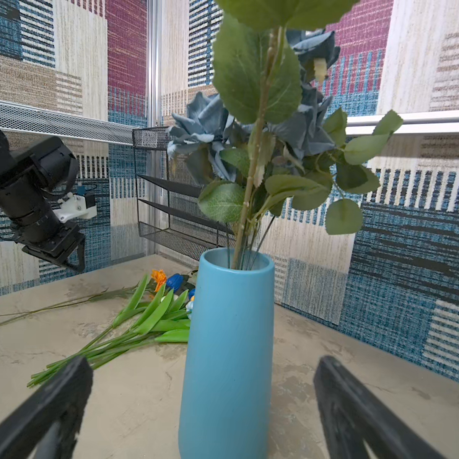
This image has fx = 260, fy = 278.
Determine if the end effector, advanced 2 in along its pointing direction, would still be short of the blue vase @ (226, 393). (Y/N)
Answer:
Y
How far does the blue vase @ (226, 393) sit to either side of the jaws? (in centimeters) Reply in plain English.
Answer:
The sideways correction needed to align the end effector with the blue vase @ (226, 393) is 2.3 cm to the right.
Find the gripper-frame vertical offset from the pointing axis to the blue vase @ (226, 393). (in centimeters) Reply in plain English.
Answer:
For the arm to point straight at the blue vase @ (226, 393), its up/down shift in the gripper's frame is 14.3 cm down.
